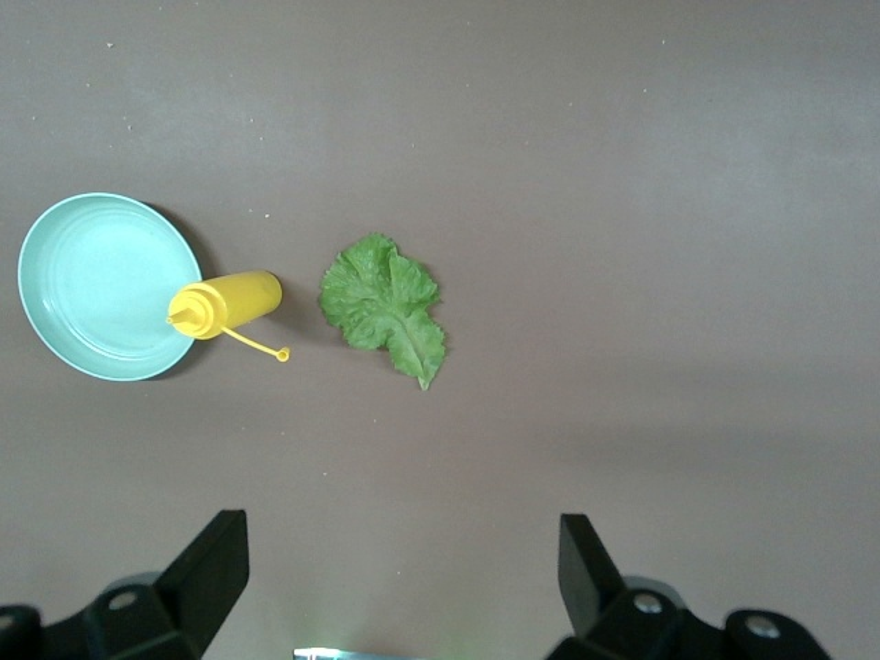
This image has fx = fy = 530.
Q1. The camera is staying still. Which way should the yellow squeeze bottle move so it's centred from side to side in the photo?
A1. Right.

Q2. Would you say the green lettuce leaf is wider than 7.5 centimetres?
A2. Yep.

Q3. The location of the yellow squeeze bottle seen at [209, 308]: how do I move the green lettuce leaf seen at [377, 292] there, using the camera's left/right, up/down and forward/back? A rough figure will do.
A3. Left 12 centimetres, down 2 centimetres and back 13 centimetres.

